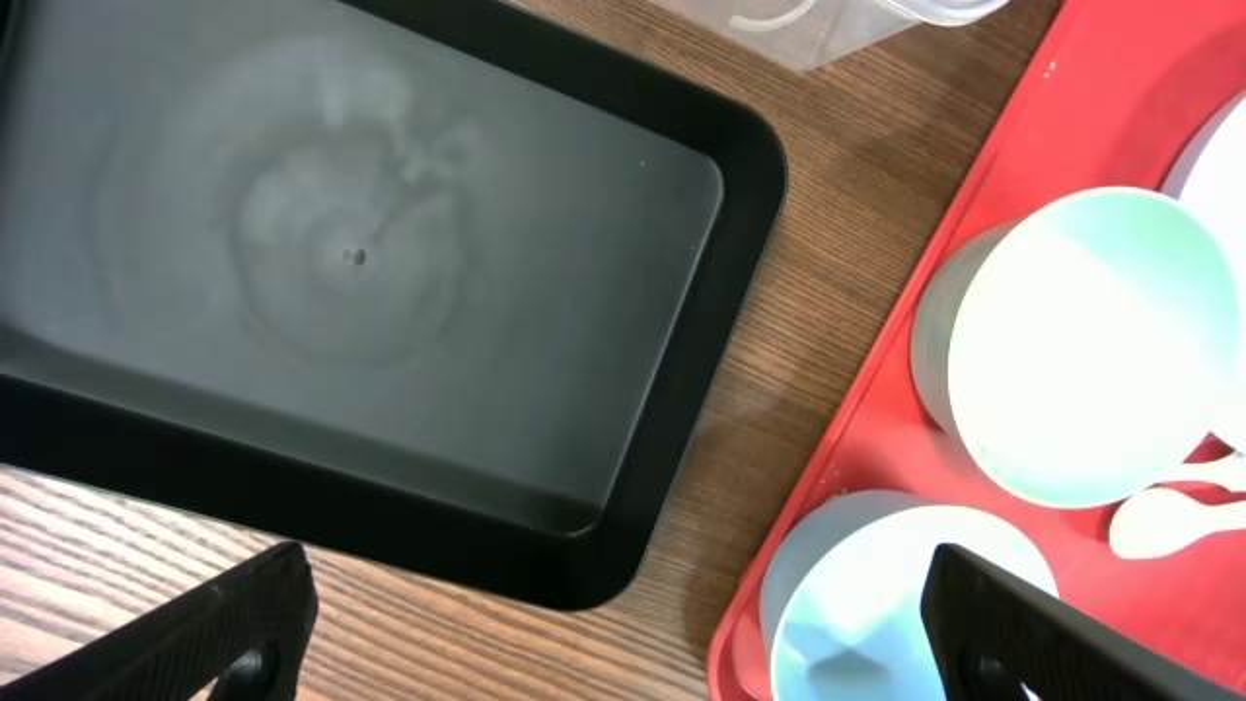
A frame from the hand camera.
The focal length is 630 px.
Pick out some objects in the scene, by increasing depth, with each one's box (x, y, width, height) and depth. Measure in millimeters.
black plastic tray: [0, 0, 787, 609]; 241 mm
red tray: [707, 0, 539, 701]; 262 mm
light green cup: [911, 187, 329, 321]; 274 mm
light blue cup: [761, 491, 296, 210]; 283 mm
white plastic spoon: [1110, 489, 136, 70]; 292 mm

